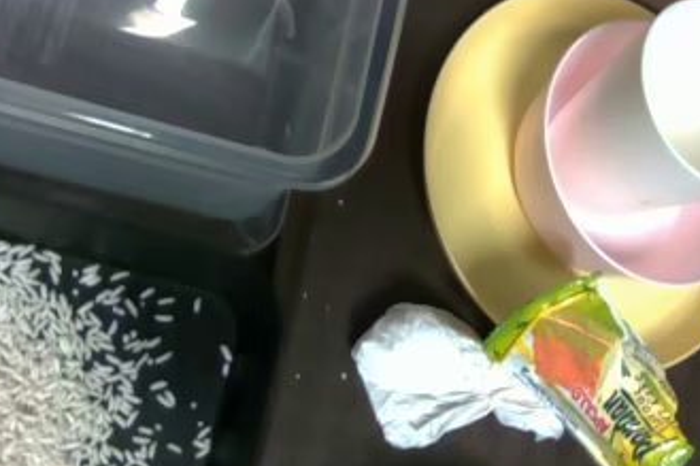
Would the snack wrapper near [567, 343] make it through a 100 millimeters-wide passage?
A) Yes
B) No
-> A
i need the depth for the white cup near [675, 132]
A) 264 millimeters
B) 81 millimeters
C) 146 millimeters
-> A
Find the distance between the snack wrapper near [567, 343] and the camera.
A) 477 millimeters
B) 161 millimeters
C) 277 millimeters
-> C
